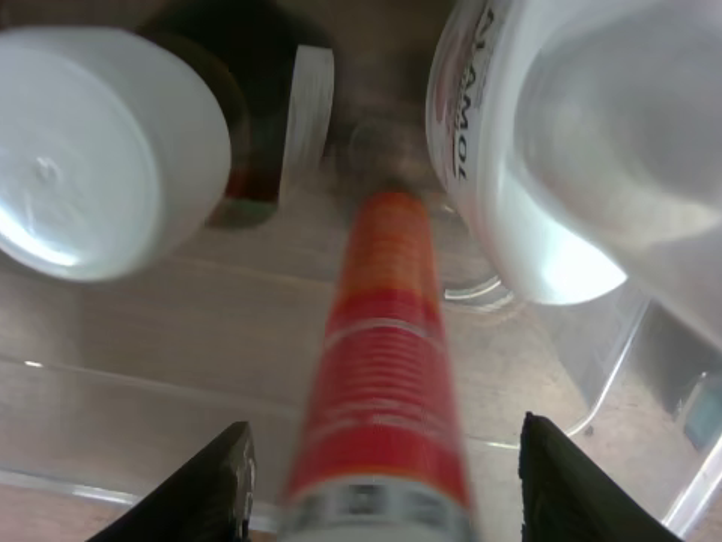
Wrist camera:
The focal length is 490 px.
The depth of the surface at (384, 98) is 6 inches.
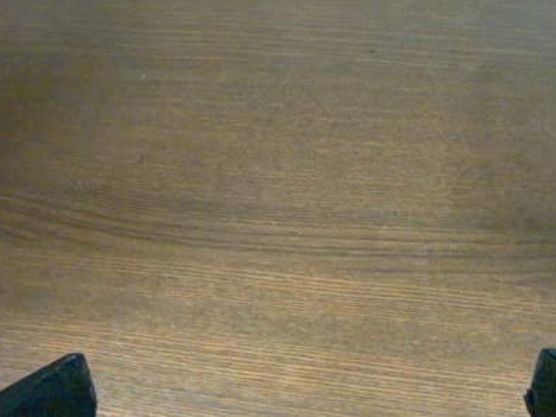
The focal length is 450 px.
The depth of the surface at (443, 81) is 14 inches.
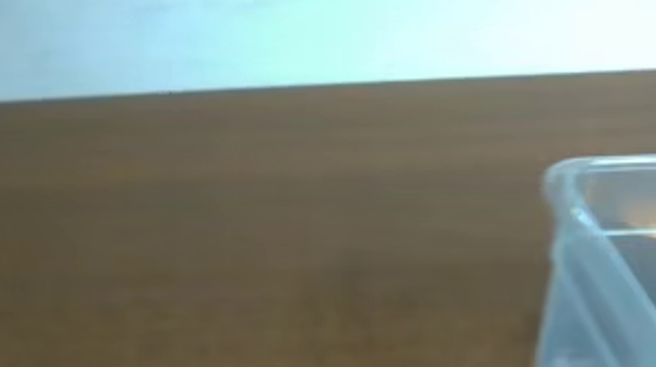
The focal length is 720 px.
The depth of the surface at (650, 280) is 12 inches.
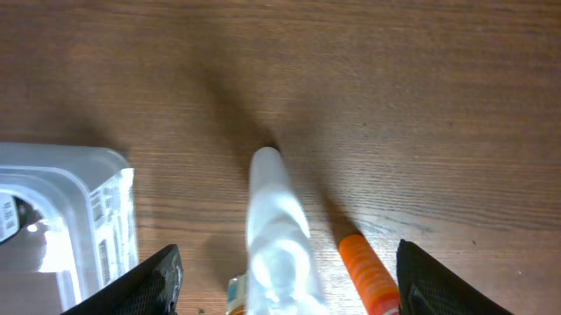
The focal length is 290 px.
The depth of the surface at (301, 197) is 9 inches.
